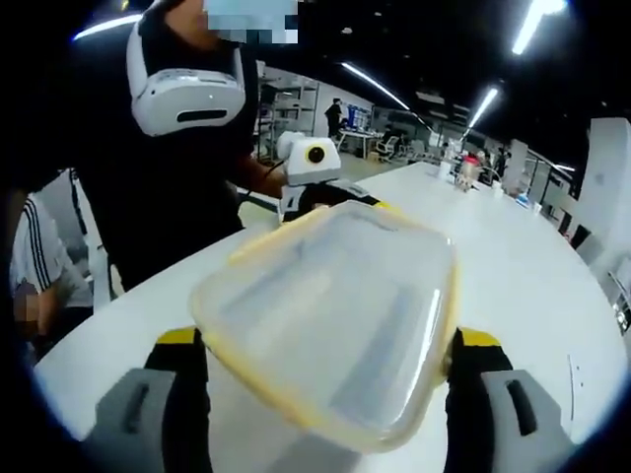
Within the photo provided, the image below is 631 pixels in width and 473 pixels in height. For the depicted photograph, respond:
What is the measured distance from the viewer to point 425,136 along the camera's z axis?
511.9 cm

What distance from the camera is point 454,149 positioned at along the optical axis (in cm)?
107.4

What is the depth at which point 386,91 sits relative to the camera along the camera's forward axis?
4625 millimetres

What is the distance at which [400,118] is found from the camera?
201.42 inches

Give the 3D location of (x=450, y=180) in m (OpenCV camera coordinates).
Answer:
(0.685, -0.328, 0.987)

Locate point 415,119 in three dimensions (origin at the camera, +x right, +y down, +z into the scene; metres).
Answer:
(2.585, -3.505, 4.975)

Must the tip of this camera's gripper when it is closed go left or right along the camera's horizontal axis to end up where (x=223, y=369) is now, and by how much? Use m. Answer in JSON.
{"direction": "left", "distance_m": 0.094}

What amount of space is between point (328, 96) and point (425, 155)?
10.049ft

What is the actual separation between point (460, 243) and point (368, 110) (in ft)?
20.384

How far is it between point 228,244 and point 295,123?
4.598 metres

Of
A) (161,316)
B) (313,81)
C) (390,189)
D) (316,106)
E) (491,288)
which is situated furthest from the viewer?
(316,106)

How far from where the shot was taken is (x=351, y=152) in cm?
551.3

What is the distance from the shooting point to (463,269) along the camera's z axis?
28.3cm

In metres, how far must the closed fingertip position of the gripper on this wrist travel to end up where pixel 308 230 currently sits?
0.091

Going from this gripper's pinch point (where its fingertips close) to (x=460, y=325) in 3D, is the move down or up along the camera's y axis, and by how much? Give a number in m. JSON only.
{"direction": "down", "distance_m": 0.043}

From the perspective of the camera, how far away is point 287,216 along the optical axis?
0.240 meters

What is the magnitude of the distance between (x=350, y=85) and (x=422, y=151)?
2.672 m

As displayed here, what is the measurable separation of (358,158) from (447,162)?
471.4 centimetres

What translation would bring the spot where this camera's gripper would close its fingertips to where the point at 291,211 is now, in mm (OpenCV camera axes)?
(-53, -88, 114)

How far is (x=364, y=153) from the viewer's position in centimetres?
529.1

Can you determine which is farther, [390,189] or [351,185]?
[390,189]

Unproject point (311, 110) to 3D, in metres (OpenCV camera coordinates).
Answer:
(-0.363, -2.923, 4.084)

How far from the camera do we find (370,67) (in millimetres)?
3748

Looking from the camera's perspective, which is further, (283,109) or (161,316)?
(283,109)

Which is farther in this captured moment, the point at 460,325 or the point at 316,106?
the point at 316,106

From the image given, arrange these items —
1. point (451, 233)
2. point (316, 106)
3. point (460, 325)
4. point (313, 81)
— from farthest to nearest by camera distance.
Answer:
1. point (316, 106)
2. point (313, 81)
3. point (451, 233)
4. point (460, 325)

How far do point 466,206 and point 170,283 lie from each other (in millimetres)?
799
